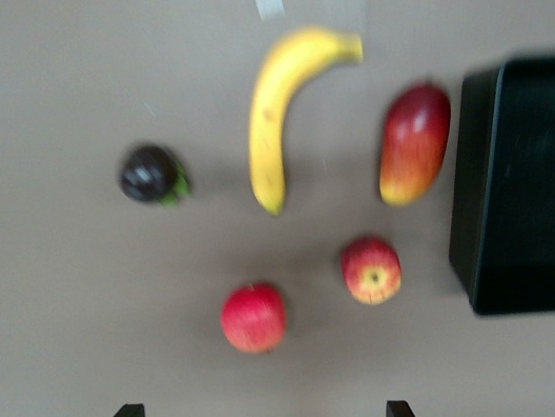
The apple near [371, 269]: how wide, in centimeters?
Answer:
approximately 6.2 cm
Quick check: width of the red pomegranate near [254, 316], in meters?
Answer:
approximately 0.075 m
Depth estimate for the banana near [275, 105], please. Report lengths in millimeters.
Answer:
approximately 389 mm
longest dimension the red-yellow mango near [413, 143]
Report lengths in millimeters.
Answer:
approximately 116 mm
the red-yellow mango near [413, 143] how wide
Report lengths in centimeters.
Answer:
approximately 6.3 cm
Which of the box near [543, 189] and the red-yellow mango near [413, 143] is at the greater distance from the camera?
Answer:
the box
